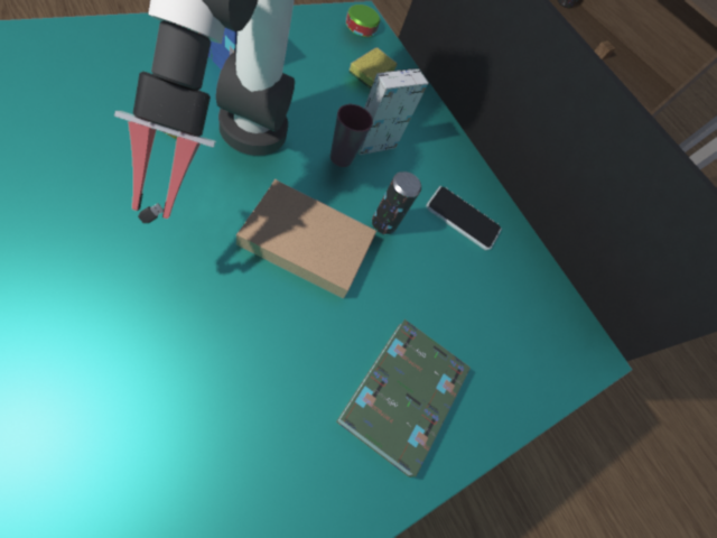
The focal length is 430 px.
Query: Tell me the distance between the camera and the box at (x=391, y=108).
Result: 833 mm
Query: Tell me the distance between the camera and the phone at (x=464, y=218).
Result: 916 mm
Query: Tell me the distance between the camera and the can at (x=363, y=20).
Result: 1089 mm
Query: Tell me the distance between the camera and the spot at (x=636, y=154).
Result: 878 mm
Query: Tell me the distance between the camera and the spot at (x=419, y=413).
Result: 678 mm
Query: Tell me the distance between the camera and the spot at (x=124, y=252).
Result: 695 mm
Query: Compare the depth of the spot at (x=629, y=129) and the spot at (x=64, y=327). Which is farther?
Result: the spot at (x=629, y=129)
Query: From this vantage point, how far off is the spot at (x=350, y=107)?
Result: 829 mm
